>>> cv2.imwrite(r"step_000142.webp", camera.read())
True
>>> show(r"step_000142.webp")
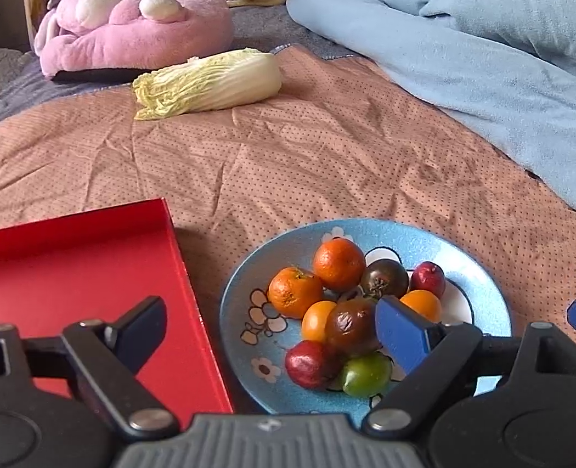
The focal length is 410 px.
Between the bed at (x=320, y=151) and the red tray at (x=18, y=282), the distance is 0.339 m.
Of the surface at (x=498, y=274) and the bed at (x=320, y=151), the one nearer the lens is the surface at (x=498, y=274).
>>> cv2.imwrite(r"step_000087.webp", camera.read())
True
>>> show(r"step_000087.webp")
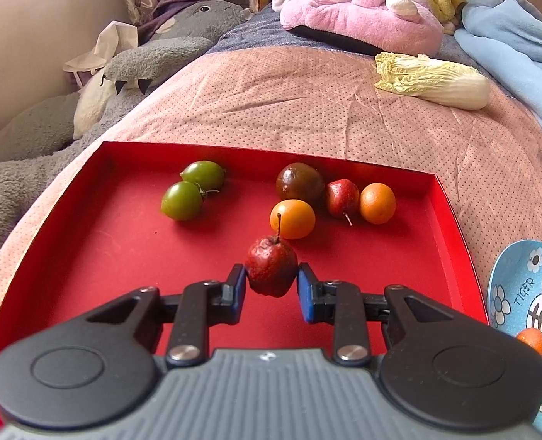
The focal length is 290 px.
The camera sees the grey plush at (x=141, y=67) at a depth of 0.640 m.
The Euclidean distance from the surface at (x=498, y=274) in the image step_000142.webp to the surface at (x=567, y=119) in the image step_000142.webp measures 0.241 m.
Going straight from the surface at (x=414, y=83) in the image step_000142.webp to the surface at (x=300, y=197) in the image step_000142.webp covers 0.296 m.
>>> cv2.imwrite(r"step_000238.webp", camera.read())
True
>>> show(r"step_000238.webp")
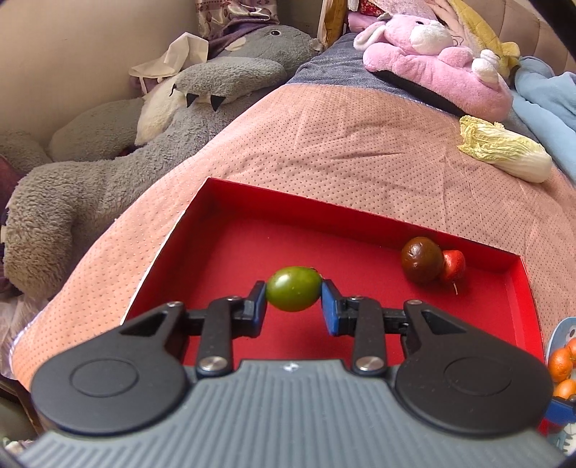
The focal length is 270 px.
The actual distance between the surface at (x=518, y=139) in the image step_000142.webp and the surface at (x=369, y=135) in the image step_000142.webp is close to 0.187 m.
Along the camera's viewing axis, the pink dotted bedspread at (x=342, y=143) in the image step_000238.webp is 0.323 m out.
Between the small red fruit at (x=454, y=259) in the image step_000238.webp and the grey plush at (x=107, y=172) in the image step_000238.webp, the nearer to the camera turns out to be the small red fruit.
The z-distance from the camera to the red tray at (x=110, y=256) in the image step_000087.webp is 0.200 m.
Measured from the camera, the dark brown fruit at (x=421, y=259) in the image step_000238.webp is 0.195 m away.
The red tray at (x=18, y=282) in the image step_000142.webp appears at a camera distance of 0.293 m.
